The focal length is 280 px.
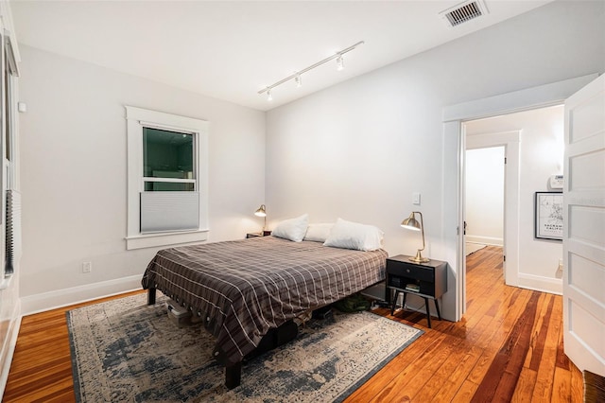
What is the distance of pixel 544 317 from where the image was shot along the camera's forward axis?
2.85m

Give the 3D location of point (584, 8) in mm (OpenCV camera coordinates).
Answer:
(2148, -1464, 2094)

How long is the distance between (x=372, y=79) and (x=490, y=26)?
49.2 inches

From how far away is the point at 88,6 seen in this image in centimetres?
233

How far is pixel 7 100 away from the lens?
7.30ft

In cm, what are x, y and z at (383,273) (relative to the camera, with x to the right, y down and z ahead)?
(91, 81, 310)

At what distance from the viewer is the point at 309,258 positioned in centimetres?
273

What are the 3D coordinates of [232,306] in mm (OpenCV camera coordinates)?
(-469, 702, 1832)

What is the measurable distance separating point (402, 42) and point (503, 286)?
351cm

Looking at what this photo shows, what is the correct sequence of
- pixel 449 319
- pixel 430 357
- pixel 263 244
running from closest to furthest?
pixel 430 357 → pixel 449 319 → pixel 263 244

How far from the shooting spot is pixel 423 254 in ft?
9.91

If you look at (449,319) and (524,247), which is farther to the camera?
(524,247)

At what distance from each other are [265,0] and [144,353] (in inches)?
118

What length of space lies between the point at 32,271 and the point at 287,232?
9.46 ft

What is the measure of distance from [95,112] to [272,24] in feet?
8.05

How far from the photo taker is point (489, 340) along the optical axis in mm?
2404

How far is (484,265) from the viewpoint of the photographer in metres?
5.03

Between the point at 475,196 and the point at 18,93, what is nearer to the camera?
the point at 18,93

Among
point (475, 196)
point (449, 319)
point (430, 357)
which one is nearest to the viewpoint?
point (430, 357)

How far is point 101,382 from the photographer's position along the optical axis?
6.02 ft

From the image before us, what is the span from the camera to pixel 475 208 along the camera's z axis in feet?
24.0

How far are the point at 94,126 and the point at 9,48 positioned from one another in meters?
1.16

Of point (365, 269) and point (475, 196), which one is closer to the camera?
point (365, 269)
